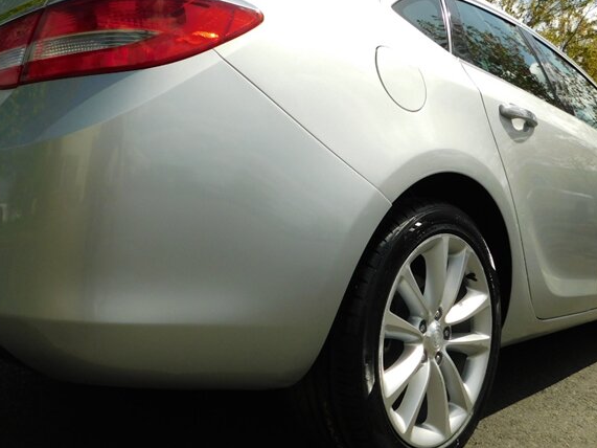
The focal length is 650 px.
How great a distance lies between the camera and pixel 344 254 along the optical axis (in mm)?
1597

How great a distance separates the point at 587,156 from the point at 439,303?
124 cm

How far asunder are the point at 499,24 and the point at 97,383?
218cm

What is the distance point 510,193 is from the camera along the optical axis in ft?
7.14

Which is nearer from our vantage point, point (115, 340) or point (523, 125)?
point (115, 340)

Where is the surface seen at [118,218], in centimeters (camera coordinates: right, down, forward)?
(-37, -1, 134)

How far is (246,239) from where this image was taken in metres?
1.45

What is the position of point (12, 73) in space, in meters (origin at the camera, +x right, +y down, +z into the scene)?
(-0.67, -0.35, 1.51)

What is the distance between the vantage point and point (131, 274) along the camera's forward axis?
1.36 metres

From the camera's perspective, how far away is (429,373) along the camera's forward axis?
1888mm

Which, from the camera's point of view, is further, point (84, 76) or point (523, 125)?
point (523, 125)

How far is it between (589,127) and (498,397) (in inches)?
49.8

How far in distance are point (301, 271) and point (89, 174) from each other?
0.53 meters

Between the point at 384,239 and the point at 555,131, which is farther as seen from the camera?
the point at 555,131

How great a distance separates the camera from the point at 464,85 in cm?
210

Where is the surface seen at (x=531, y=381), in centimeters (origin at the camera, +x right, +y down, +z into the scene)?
(103, 70, 291)

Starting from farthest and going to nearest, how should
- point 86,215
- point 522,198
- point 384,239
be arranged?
point 522,198 → point 384,239 → point 86,215

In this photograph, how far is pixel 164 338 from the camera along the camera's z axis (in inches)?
55.8

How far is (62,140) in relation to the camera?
135 cm

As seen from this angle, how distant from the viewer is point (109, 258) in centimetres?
134

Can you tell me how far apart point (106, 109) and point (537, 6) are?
20.6 m

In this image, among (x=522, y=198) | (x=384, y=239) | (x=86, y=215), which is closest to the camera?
(x=86, y=215)

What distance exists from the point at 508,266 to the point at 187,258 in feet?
4.22
